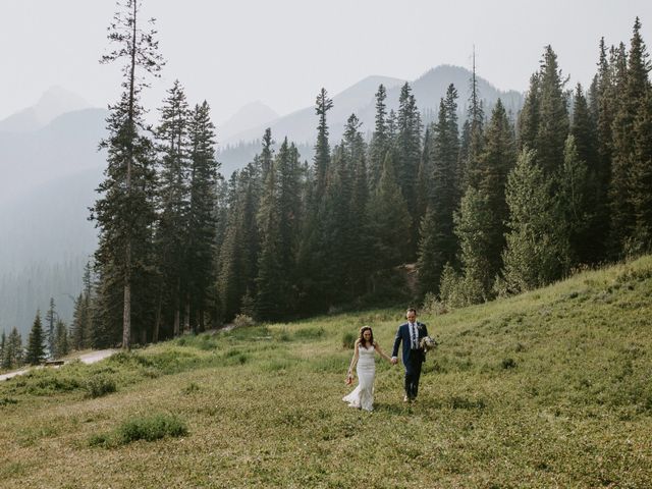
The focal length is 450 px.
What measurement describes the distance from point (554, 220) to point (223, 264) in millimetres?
48669

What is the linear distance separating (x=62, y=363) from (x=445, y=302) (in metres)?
28.8

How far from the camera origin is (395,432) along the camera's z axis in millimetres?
9805

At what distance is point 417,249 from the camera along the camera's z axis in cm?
6744

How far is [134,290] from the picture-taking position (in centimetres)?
4591

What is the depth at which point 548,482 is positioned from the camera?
6723 mm

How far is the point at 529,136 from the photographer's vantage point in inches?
2023

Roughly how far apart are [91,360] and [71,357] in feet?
44.7

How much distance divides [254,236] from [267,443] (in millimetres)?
60669

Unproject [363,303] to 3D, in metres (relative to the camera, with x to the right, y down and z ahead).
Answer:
(4.79, 7.55, 57.41)

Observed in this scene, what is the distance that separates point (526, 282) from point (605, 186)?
1990 cm

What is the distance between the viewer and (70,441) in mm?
11016

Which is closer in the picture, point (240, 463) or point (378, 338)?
point (240, 463)

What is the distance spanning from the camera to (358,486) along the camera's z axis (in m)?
7.01

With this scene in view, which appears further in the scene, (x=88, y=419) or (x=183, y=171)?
(x=183, y=171)

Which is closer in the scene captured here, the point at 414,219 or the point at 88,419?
the point at 88,419

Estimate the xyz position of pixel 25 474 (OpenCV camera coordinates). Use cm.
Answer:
(-596, 456, 884)

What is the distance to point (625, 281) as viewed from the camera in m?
19.1

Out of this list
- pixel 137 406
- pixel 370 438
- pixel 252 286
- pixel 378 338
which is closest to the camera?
pixel 370 438

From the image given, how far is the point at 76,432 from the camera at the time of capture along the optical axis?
11.9 m

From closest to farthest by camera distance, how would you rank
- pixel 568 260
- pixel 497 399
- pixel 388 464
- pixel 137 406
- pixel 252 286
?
pixel 388 464
pixel 497 399
pixel 137 406
pixel 568 260
pixel 252 286

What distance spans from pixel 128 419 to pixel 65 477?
3013 mm

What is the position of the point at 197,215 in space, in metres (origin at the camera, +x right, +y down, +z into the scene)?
(-13.85, -3.12, 47.88)
